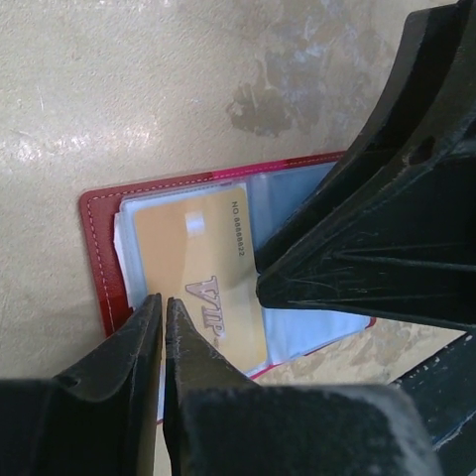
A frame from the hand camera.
Please find the distance between the gold card and the gripper's fingertips. (Unit: cm) Answer: 3.4 cm
